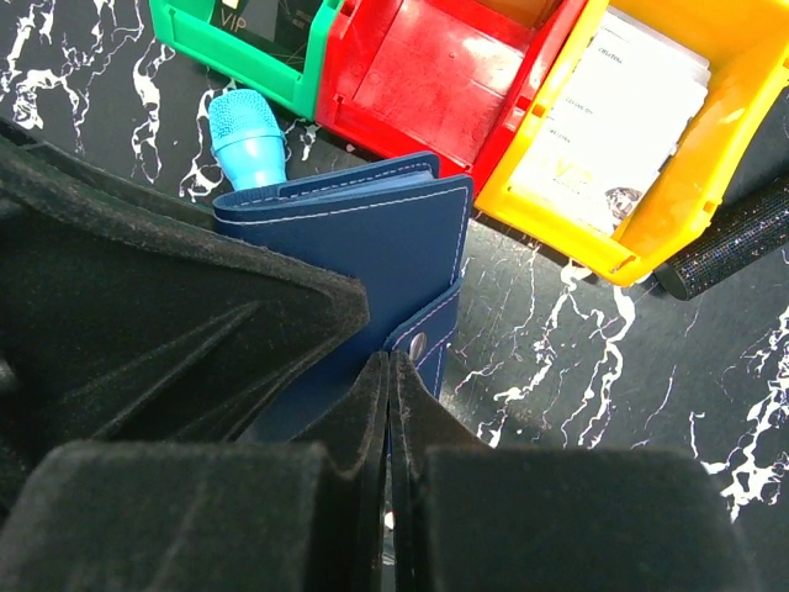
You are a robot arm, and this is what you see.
Would you say the card holder @ (385, 225) or the yellow bin @ (741, 36) is farther from the gripper's fingertips?
the yellow bin
Which side of the frame should the black glitter microphone @ (752, 228) be slid toward to align with the gripper?
left
Image-space vertical direction needed to move the yellow bin @ (741, 36) onto the black glitter microphone @ (752, 228): up or down?
down
